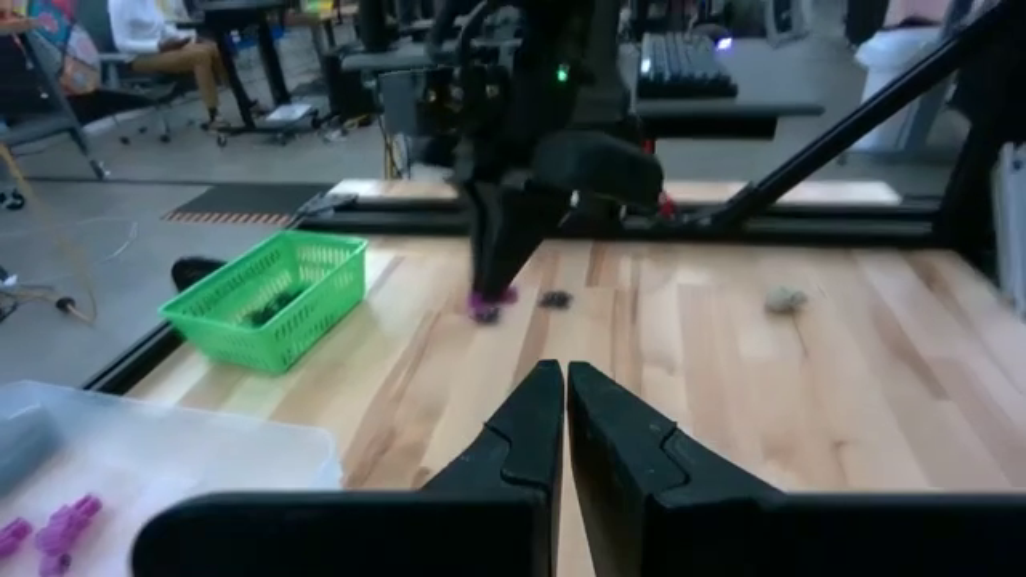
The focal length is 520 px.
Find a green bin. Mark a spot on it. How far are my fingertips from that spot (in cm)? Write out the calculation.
Where the fingertips would meet: pixel (565, 383), depth ~ 11.0 cm
Green bin: pixel (263, 297), depth ~ 51.4 cm
Forward = object depth - fingertip depth = 51.4 - 11.0 = 40.4 cm
Right of the fingertips ~ -26.2 cm
Down from the fingertips ~ -1.5 cm
Distance = sqrt(forward**2 + right**2 + down**2) = sqrt(40.4**2 + (-26.2)**2 + (-1.5)**2) = 48.2 cm
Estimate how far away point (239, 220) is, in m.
2.854
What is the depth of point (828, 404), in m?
0.359
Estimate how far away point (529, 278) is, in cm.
53.0
